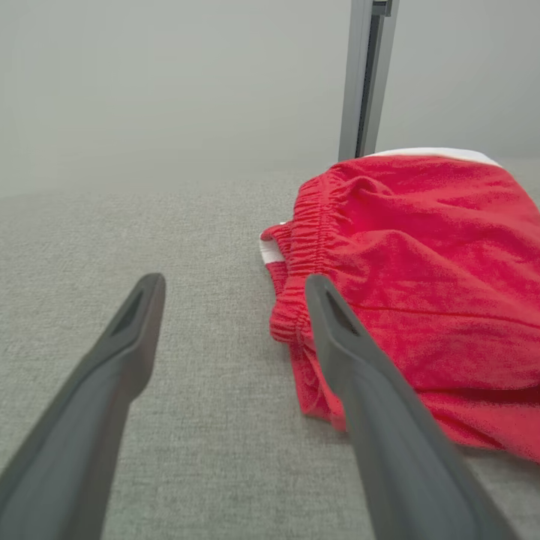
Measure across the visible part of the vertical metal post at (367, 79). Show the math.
Real size ≈ 6.6 cm
Edges: (345, 78), (385, 81)
Size in pixels = sqrt((385 - 345)^2 + (81 - 78)^2) = 40 px
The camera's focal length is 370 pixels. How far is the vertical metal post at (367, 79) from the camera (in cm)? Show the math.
Distance from the camera = focal length * real size / size in pixels = 370 * 6.6 / 40 = 61.0 cm
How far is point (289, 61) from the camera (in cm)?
56.8
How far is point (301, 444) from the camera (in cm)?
14.9
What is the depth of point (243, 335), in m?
0.196
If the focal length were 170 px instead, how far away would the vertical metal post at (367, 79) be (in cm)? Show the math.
Distance from the camera = focal length * real size / size in pixels = 170 * 6.6 / 40 = 28.1 cm
